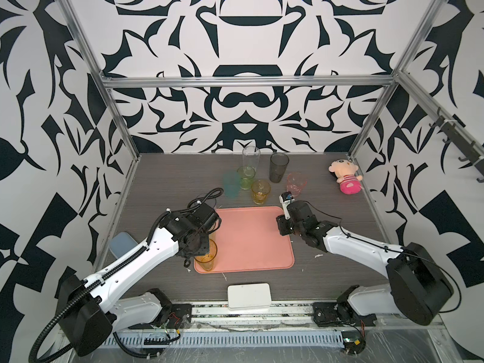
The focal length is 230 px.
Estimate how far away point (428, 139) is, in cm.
80.5
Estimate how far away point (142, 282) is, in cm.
48.0
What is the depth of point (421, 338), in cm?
71.8
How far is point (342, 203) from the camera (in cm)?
106.6
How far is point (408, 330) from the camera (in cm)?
74.0
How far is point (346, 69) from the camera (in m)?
0.947
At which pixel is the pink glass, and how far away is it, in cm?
(295, 184), 110.6 cm
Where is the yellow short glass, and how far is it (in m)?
(259, 189), 1.034 m
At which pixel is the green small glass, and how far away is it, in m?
(246, 174), 1.131 m
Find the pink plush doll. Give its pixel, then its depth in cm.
(350, 183), 103.3 cm
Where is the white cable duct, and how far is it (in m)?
(133, 340), 0.716 m
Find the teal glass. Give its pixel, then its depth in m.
(232, 188), 1.075 m
